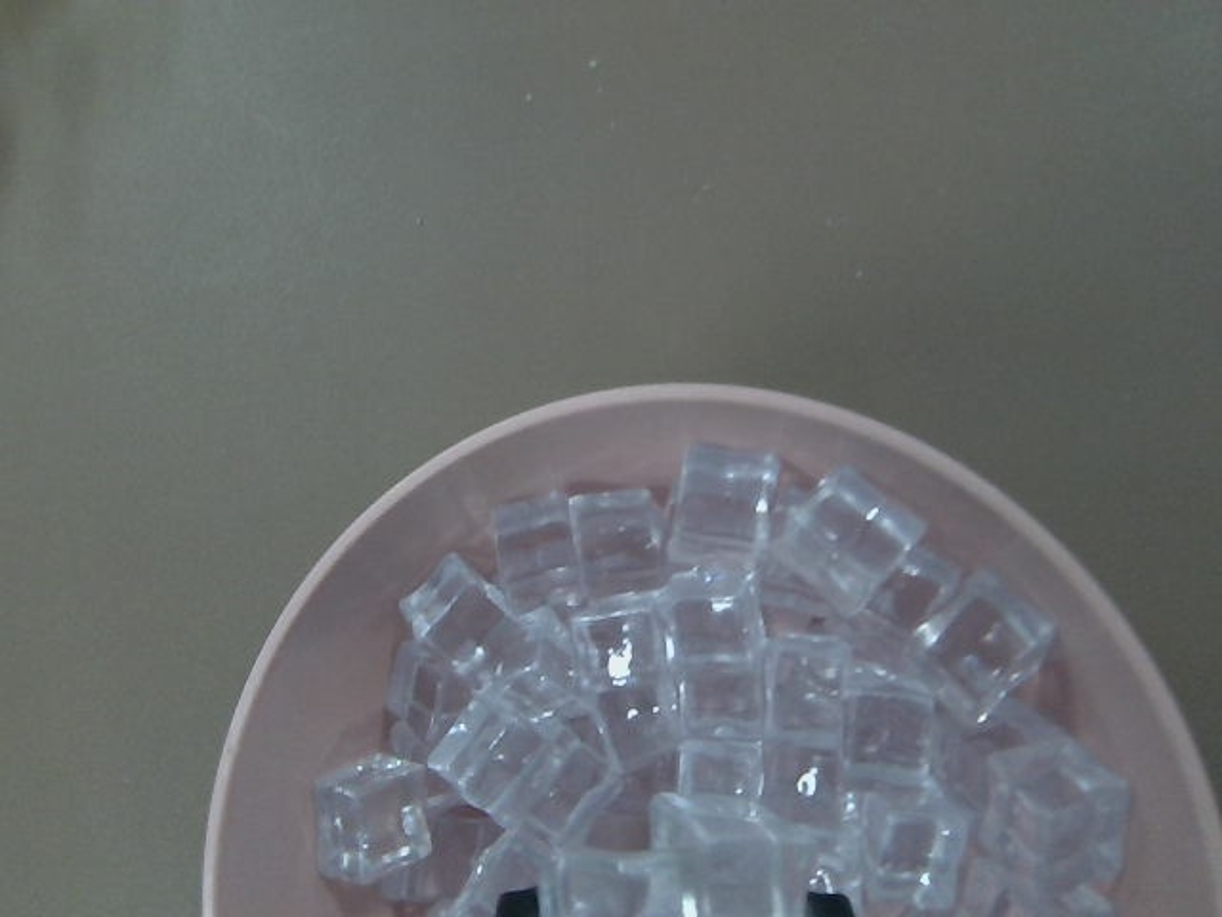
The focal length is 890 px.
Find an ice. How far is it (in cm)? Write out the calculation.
Position in the image: (371, 801)
Edge pixels: (317, 822), (424, 816)
Span in the image = √((424 − 317)² + (822 − 816)²) = 107 px
Actual span ≈ 2.5 cm
Distance from the camera = focal length × actual span ÷ span in the image = 890 × 2.5 ÷ 107 = 20.8 cm
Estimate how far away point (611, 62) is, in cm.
31.0
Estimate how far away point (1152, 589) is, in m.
0.248
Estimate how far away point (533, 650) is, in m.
0.217
